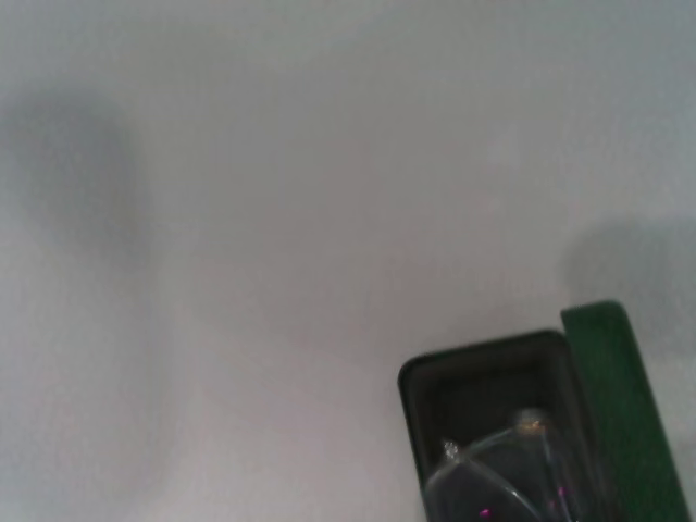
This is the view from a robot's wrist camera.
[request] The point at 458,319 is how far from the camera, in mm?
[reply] The point at 458,319 sits about 269 mm away.
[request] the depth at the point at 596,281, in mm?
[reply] Maybe 266 mm.
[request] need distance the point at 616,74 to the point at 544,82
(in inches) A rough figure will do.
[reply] roughly 1 in
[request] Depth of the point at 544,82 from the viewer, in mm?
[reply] The camera is 284 mm from the point at 544,82.
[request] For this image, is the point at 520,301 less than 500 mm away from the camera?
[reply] Yes.
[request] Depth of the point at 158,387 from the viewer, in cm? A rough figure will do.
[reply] Looks like 27 cm.
